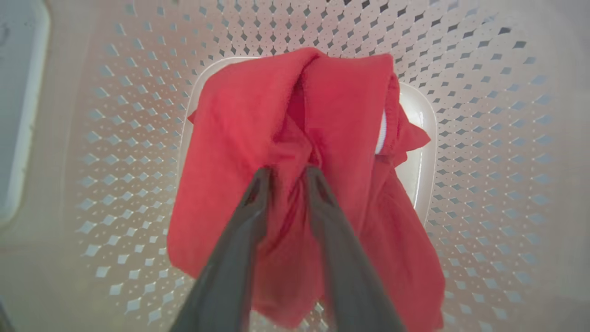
Question: In terms of depth, which comes first from the camera: the spot at (507, 71) or the spot at (115, 42)?
Answer: The spot at (115, 42)

Question: In terms of depth, which comes first from the camera: the spot at (176, 97) or the spot at (539, 44)?
Answer: The spot at (539, 44)

Question: How far back from the lens is the spot at (140, 146)? A rough figure will do.
Answer: 7 in

Question: Could you estimate how far the spot at (509, 259) is from the camera? A rough figure will do.
Answer: 6 in

Question: From the camera, how far is the spot at (506, 24)? A rough figure will do.
Answer: 5 in

Question: What is the Euclidean distance between the spot at (176, 97) and the spot at (507, 71)? A rough figure will do.
Answer: 10 in

